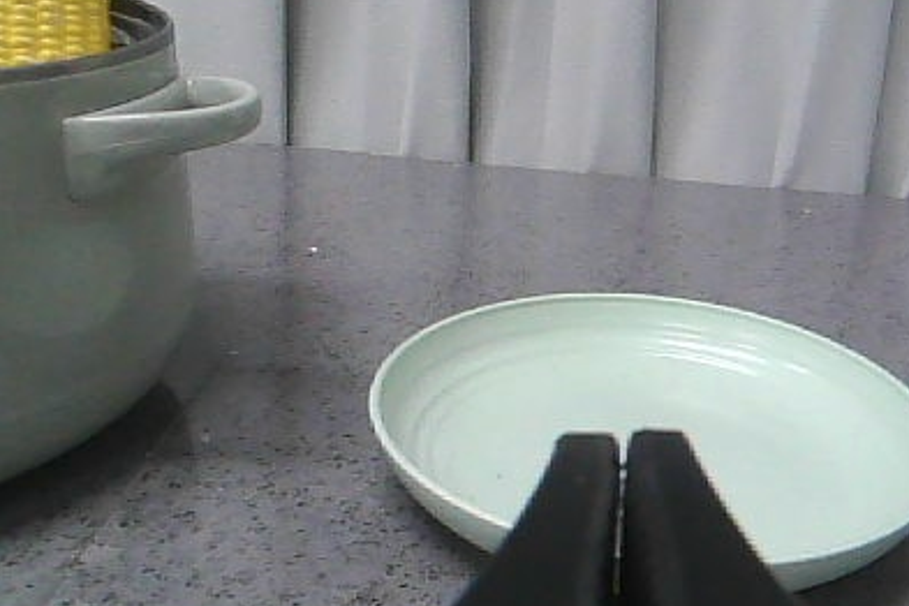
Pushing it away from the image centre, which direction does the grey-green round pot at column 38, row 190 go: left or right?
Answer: Left.
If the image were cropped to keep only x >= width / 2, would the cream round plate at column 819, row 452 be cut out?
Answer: No.
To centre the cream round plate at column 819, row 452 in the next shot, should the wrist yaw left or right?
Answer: Right.
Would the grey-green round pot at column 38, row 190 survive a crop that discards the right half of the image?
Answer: Yes.
